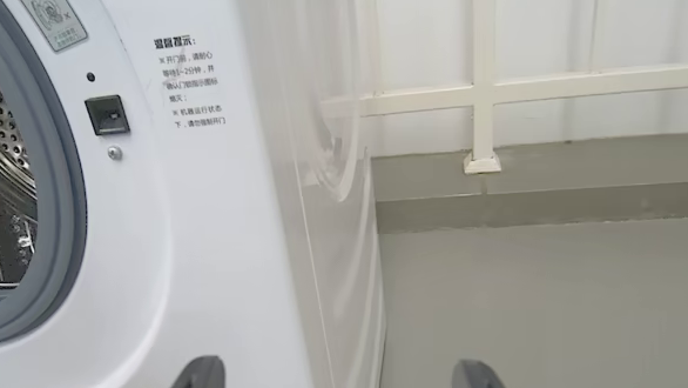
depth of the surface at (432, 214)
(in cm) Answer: 106.0
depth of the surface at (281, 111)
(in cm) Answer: 33.5
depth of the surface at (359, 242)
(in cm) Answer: 58.6
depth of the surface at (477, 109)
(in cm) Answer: 105.8
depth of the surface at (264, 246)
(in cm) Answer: 33.6
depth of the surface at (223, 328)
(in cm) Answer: 36.5
